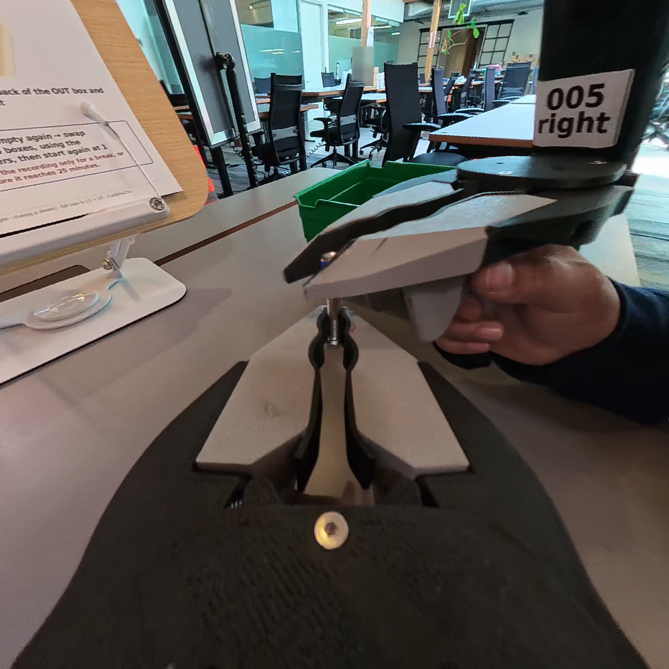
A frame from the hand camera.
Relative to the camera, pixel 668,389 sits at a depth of 17.7 centimeters.
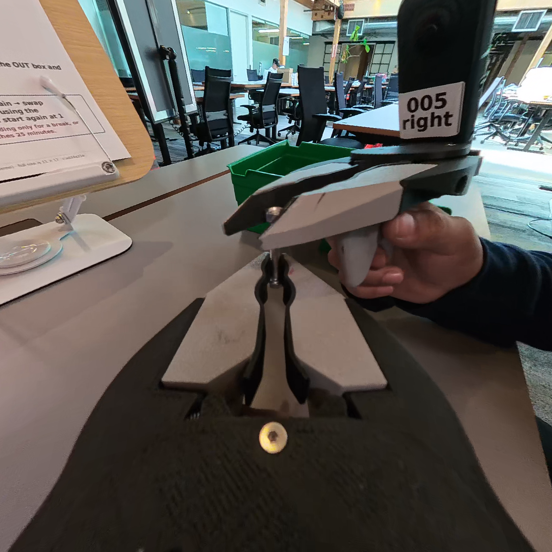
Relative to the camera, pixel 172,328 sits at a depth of 8.1 centimeters.
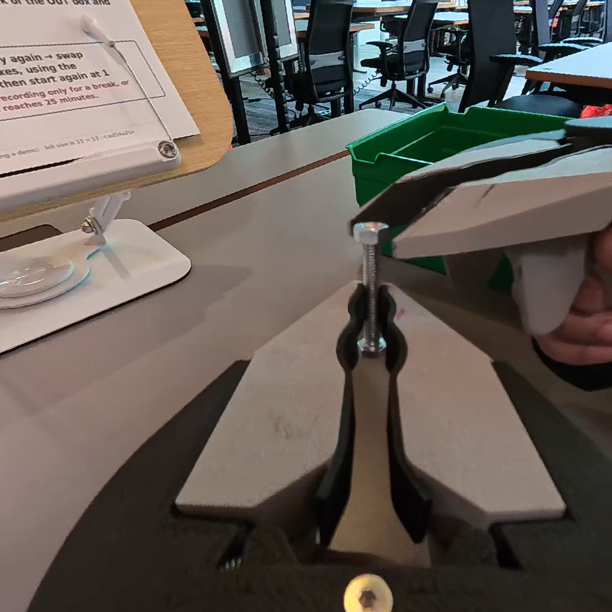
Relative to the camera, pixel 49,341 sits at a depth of 34.2 centimeters.
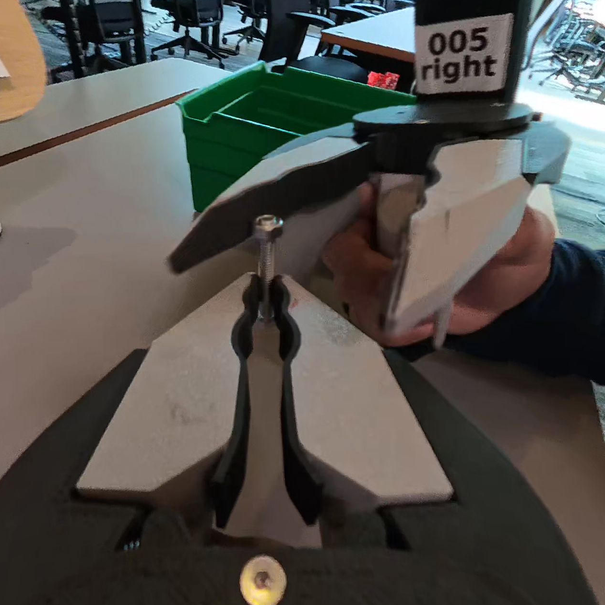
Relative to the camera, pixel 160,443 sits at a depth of 6.9 centimeters.
